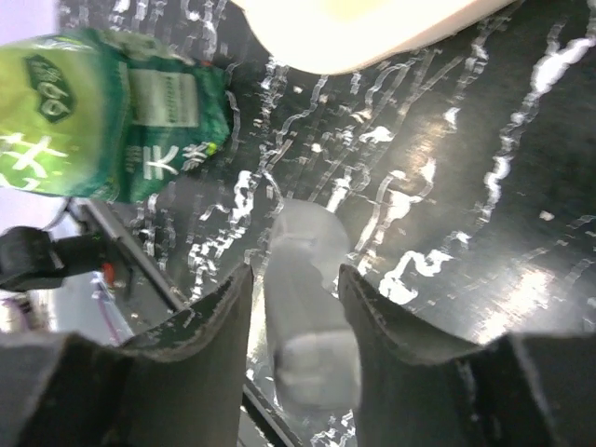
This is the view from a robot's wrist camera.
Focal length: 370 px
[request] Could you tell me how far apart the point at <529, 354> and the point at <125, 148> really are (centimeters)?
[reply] The vector from the point at <529, 354> to the point at <125, 148> has a length of 33 centimeters.
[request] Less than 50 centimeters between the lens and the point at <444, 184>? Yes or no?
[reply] yes
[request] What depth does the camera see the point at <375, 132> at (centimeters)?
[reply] The point at <375, 132> has a depth from the camera of 25 centimeters.
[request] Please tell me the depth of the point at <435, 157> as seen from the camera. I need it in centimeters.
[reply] From where the picture was taken, the point at <435, 157> is about 22 centimeters away.
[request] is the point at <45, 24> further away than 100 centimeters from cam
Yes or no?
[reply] no
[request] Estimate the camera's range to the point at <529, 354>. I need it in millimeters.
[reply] The camera sees the point at <529, 354> at a depth of 33 millimeters.
